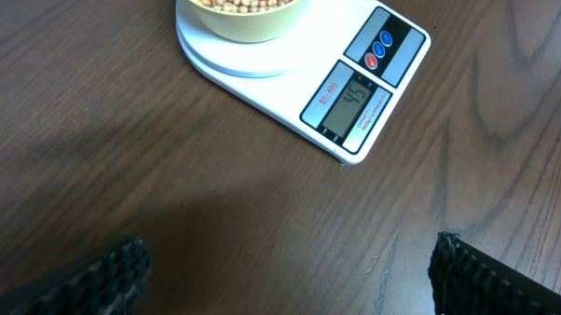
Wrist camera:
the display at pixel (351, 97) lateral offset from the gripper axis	0.05 meters to the right
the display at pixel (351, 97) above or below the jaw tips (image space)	above
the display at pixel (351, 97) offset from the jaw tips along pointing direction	0.17 meters
